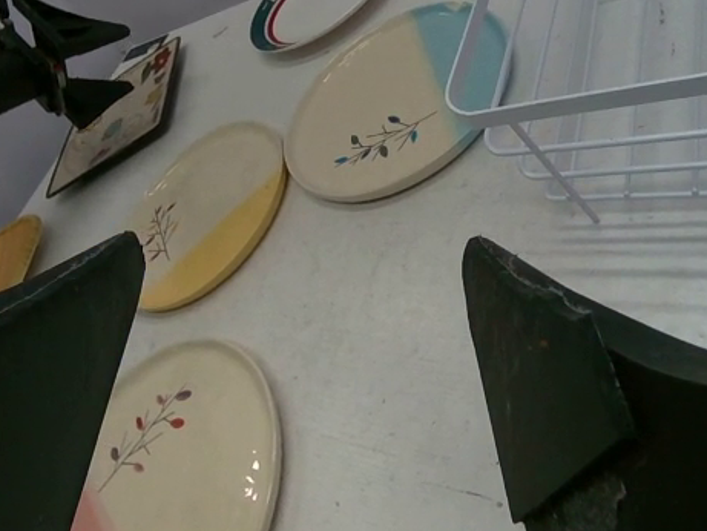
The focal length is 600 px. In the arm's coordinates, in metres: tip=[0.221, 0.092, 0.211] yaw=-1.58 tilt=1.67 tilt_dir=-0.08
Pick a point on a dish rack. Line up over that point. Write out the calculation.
Dish rack: at (661, 11)
Where the gripper would land: (565, 489)
Offset right in the picture ≈ 0.145 m
Offset up in the picture ≈ 0.268 m
Picture right, in the arm's axes = (cos(yaw), sin(yaw)) = (cos(-1.58), sin(-1.58)) = (-0.009, -1.000)
Picture up, in the arm's axes = (-sin(yaw), cos(yaw)) = (1.000, -0.009)
Move = offset right × picture right + offset up × picture up = 0.145 × (-0.009, -1.000) + 0.268 × (1.000, -0.009) = (0.267, -0.147) m
Goal = tip + move = (0.221, 0.092) + (0.267, -0.147) = (0.488, -0.055) m
Distance to move = √(0.267² + (-0.147)²) = 0.305 m
Lined up already (within 0.02 m)? 0.305 ≥ 0.02, so no
